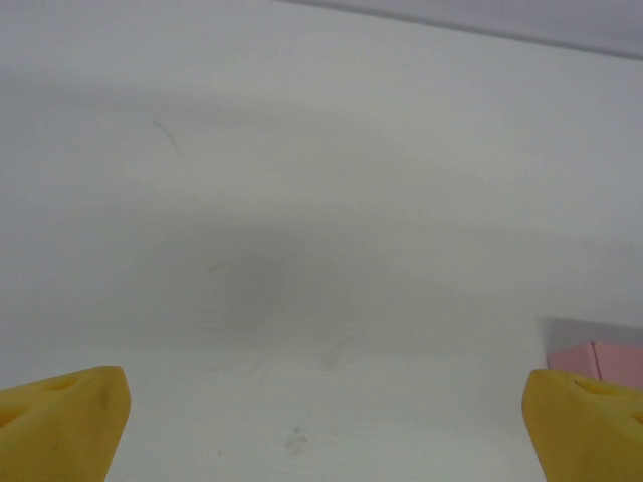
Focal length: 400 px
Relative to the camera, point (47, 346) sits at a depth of 9.3 inches.
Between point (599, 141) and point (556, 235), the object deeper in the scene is point (599, 141).
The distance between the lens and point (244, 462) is 8.8 inches.
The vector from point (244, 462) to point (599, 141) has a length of 17.3 inches.
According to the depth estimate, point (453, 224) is 12.7 inches from the camera.
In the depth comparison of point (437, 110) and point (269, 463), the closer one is point (269, 463).
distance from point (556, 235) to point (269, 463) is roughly 11.3 inches
